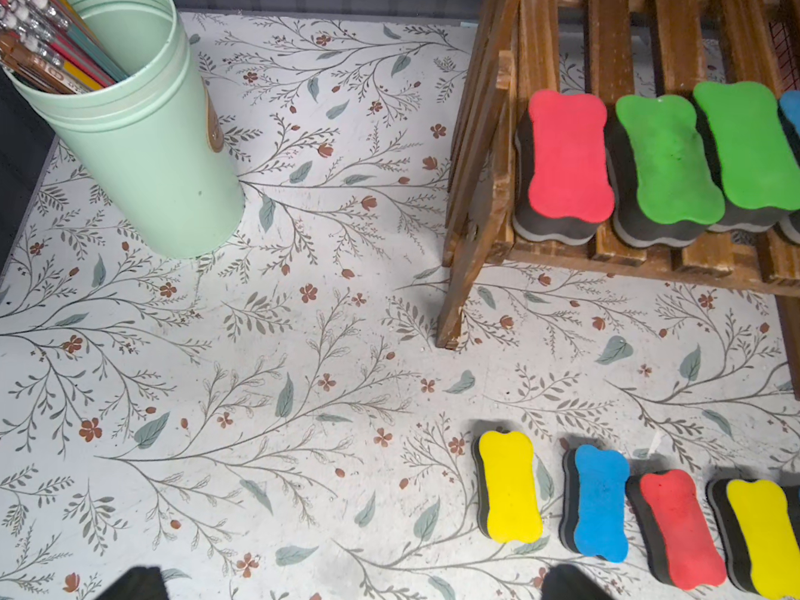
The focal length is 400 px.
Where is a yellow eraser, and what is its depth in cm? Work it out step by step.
Position in the image: (504, 449)
Edge pixels: (487, 489), (534, 484)
Span in the image = √((534 − 487)² + (489 − 484)²) = 47 px
Actual span ≈ 3.4 cm
Depth = focal length × actual span ÷ span in the image = 400 × 3.4 ÷ 47 = 28.9 cm
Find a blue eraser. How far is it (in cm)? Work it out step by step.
Position in the image: (600, 467)
Edge pixels: (577, 503), (624, 503)
Span in the image = 624 − 577 = 47 px
Actual span ≈ 3.3 cm
Depth = focal length × actual span ÷ span in the image = 400 × 3.3 ÷ 47 = 28.1 cm
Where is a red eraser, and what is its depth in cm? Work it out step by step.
Position in the image: (568, 190)
Edge pixels: (534, 156), (605, 157)
Span in the image = √((605 − 534)² + (157 − 156)²) = 71 px
Actual span ≈ 3.2 cm
Depth = focal length × actual span ÷ span in the image = 400 × 3.2 ÷ 71 = 18.0 cm
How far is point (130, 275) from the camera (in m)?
0.370
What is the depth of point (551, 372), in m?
0.329
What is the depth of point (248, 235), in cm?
37.9
